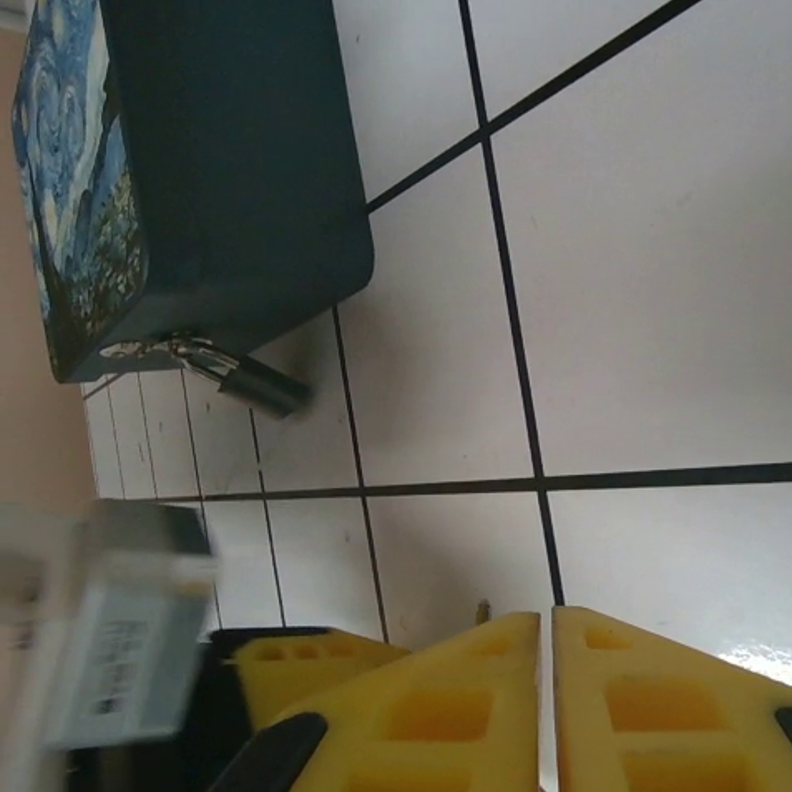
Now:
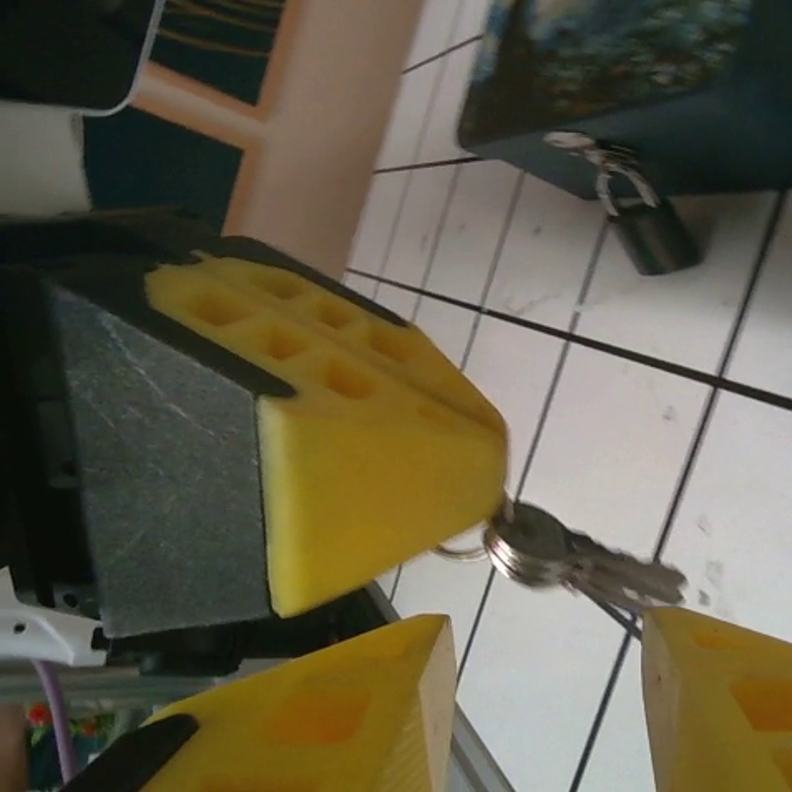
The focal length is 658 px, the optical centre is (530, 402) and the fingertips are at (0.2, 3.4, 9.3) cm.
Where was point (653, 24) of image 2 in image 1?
[103, 240]
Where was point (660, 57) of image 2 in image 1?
[114, 269]
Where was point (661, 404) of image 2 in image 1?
[340, 529]
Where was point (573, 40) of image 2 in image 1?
[75, 266]
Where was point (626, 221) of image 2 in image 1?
[232, 385]
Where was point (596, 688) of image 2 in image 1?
out of view
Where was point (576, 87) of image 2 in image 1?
[90, 308]
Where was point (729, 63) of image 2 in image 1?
[143, 263]
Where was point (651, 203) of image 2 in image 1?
[233, 366]
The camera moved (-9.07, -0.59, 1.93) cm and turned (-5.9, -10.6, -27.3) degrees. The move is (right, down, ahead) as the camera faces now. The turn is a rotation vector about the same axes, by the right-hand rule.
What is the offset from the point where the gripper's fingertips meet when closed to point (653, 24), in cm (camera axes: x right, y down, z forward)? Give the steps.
Same point in image 1: (103, 240)
Lens distortion: small
Without the rotation = (103, 240) rotated by (5.9, 10.6, 27.3) degrees = (369, 39)
Disparity in x = 369 - 653 = -284 px
Pixels from centre = 369 - 530 = -161 px
Depth = (focal length * move right - pixels from centre * move ahead) / disparity = (658 * (-9.07) - (-161) * 1.93) / (-284) = (-5968.06 - (-310.73)) / (-284) = -5657.33 / (-284) = 19.9 cm
Right of the camera: about 3.7 cm
Down from the camera: about -11.6 cm
From the fingertips = (right, down, depth) - fingertips = (3.7, -11.6, 19.9) - (0.2, 3.4, 9.3) = (3.5, -15.0, 10.6) cm
Would the fingertips close on that exact spot? no
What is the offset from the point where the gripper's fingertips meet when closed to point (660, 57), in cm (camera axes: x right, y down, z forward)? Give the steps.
Same point in image 1: (114, 269)
Lens distortion: small
Without the rotation = (114, 269) rotated by (5.9, 10.6, 27.3) degrees = (366, 70)
Disparity in x = 366 - 660 = -294 px
Pixels from centre = 366 - 530 = -164 px
Depth = (focal length * move right - pixels from centre * move ahead) / disparity = (658 * (-9.07) - (-164) * 1.93) / (-294) = (-5968.06 - (-316.52)) / (-294) = -5651.54 / (-294) = 19.2 cm
Right of the camera = (x - centre x) * depth / focal length = (660 - 530) * 19.2 / 658 = 3.8 cm
Down from the camera = (y - centre y) * depth / focal length = (57 - 402) * 19.2 / 658 = -10.1 cm
From the fingertips = (right, down, depth) - fingertips = (3.8, -10.1, 19.2) - (0.2, 3.4, 9.3) = (3.6, -13.5, 9.9) cm
Would the fingertips close on that exact spot? no
